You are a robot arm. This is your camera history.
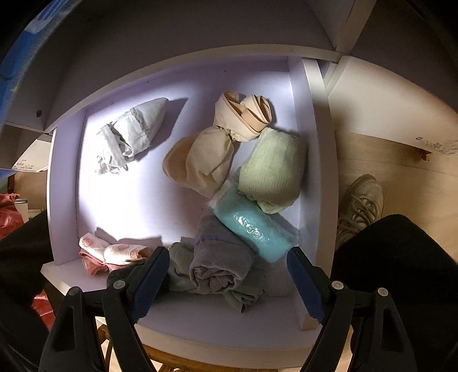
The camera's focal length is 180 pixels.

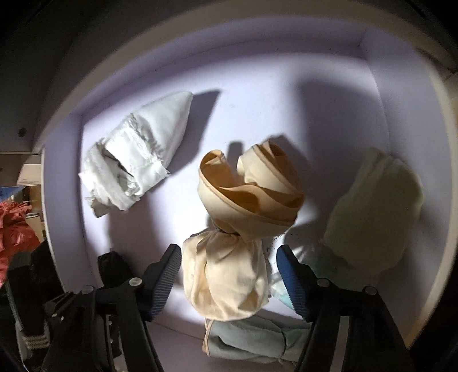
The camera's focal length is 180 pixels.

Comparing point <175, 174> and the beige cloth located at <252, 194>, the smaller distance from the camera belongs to the beige cloth located at <252, 194>.
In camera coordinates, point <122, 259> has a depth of 21.6 cm.
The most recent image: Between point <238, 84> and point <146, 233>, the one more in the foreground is point <238, 84>.
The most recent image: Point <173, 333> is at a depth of 21.4 cm.
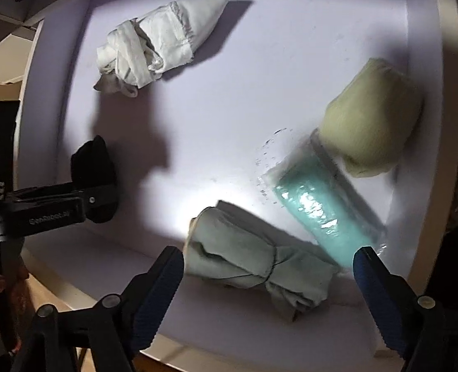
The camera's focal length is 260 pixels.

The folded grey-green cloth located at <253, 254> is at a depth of 22.5 cm.
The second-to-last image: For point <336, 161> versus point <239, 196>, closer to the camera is point <239, 196>.
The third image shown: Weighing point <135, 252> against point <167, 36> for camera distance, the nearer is point <167, 36>.
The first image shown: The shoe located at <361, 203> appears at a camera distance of 30.9 cm.
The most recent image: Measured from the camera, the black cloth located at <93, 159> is 26.5 cm away.
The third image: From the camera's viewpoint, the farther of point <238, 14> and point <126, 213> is point <126, 213>.
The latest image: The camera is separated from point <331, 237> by 20.3 cm.
